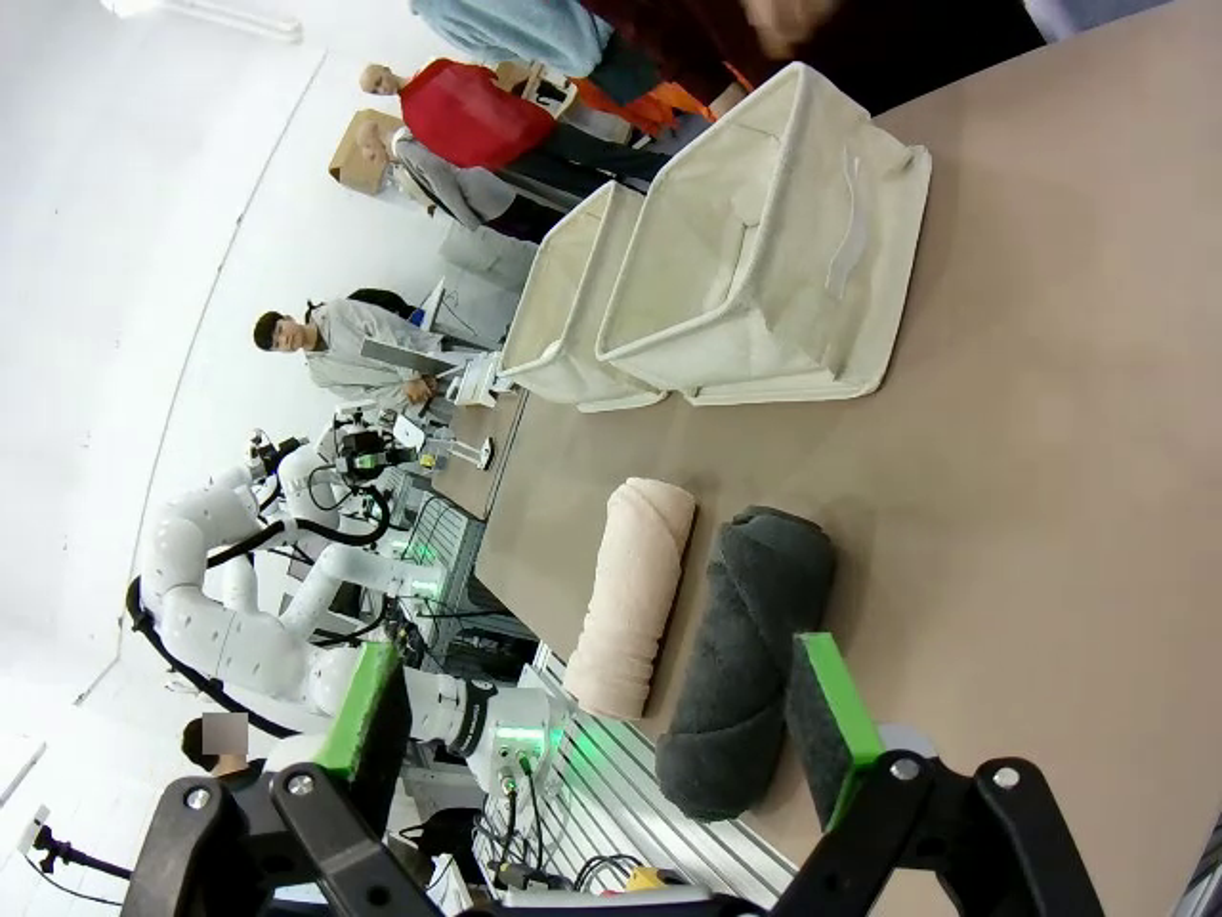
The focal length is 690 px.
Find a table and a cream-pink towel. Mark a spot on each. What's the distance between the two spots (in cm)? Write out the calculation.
Table: pixel (1070, 442), depth ≈ 31.2 cm
Cream-pink towel: pixel (627, 598), depth ≈ 59.3 cm
Difference across the image ≈ 26.2 cm
Depth difference = 59.3 − 31.2 = 28.1 cm
Straight-line distance = √(difference across the image² + depth difference²) = √(26.2² + 28.1²) = 38.4 cm
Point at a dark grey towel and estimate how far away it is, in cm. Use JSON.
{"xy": [751, 648], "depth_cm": 41.6}
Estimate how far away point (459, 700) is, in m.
1.046
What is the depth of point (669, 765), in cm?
42.5
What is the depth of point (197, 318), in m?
3.995
